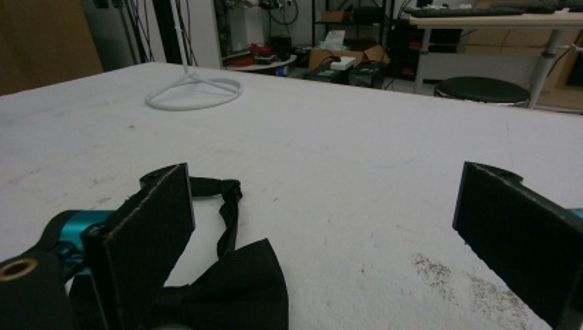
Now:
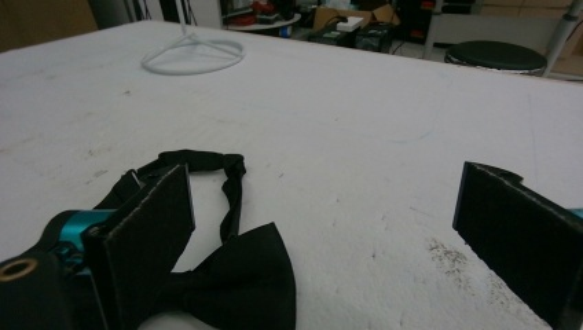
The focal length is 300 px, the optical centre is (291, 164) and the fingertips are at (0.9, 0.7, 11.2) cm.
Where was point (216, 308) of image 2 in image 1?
[213, 318]
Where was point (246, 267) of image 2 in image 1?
[241, 279]
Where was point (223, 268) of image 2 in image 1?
[219, 281]
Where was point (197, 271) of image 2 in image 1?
[195, 284]
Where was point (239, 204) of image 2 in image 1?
[236, 224]
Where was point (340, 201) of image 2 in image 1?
[331, 221]
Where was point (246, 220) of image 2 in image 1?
[242, 240]
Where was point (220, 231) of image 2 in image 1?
[217, 248]
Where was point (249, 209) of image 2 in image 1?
[245, 230]
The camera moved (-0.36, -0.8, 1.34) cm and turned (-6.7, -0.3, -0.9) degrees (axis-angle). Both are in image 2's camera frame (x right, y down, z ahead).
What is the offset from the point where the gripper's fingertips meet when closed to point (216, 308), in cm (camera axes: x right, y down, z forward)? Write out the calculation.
In image 1: (213, 318)
Lens distortion: small
Without the rotation = (213, 318) rotated by (6.7, 0.3, 0.9) degrees = (217, 275)
Shift in y = 275 - 308 = -33 px
Pixels from centre = 275 - 164 = 111 px
Depth = (focal length × move down - pixels from centre × move ahead) / shift = (300 × (-0.8) - 111 × 1.34) / (-33) = (-240 - 148.74) / (-33) = -388.74 / (-33) = 11.8 cm
Right of the camera = (x - centre x) × depth / focal length = (216 - 291) × 11.8 / 300 = -3.0 cm
Down from the camera = (y - centre y) × depth / focal length = (308 - 164) × 11.8 / 300 = 5.7 cm
Offset = (right, down, depth) - fingertips = (-3.0, 5.7, 11.8) - (0.9, 0.7, 11.2) = (-3.9, 5.0, 0.6) cm
Between the fingers? no
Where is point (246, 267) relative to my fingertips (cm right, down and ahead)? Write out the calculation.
In image 1: (241, 279)
Lens distortion: small
Without the rotation = (241, 279) rotated by (6.7, 0.3, 0.9) degrees = (243, 239)
Shift in y = 239 - 267 = -28 px
Pixels from centre = 239 - 164 = 75 px
Depth = (focal length × move down - pixels from centre × move ahead) / shift = (300 × (-0.8) - 75 × 1.34) / (-28) = (-240 - 100.5) / (-28) = -340.5 / (-28) = 12.2 cm
Right of the camera = (x - centre x) × depth / focal length = (246 - 291) × 12.2 / 300 = -1.8 cm
Down from the camera = (y - centre y) × depth / focal length = (267 - 164) × 12.2 / 300 = 4.2 cm
Offset = (right, down, depth) - fingertips = (-1.8, 4.2, 12.2) - (0.9, 0.7, 11.2) = (-2.7, 3.5, 1.0) cm
Between the fingers? no
